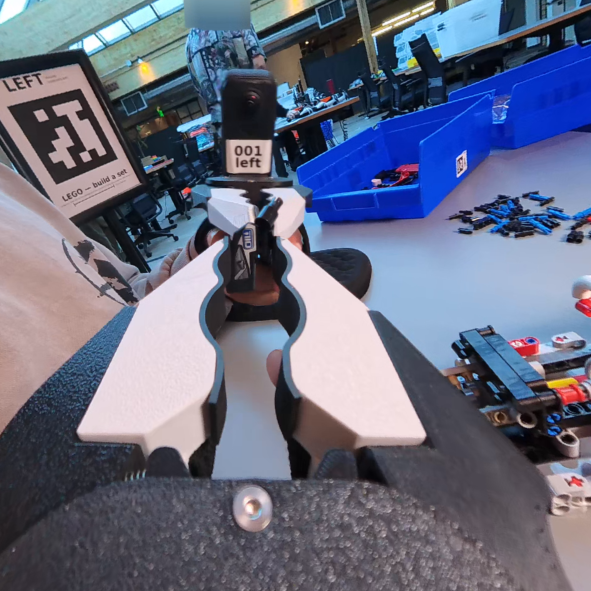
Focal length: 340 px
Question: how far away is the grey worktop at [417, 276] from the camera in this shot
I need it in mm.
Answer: approximately 366 millimeters

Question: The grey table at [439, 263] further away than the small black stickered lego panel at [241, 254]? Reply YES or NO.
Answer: YES

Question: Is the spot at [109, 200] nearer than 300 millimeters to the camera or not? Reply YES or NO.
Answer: NO

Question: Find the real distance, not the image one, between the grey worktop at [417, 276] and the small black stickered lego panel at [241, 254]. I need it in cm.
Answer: approximately 25.7 centimeters

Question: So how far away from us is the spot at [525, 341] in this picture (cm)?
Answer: approximately 23.0 centimeters

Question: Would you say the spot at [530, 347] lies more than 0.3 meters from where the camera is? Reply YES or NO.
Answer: NO

